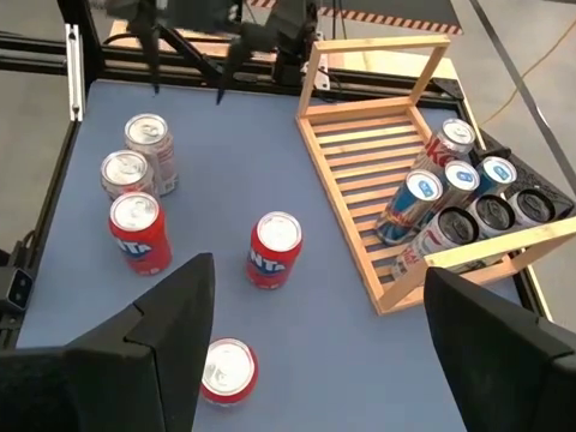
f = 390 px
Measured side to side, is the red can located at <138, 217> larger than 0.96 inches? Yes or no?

Yes.

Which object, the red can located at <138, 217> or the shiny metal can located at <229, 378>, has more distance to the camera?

red can

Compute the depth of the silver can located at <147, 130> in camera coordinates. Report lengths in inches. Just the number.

20.5

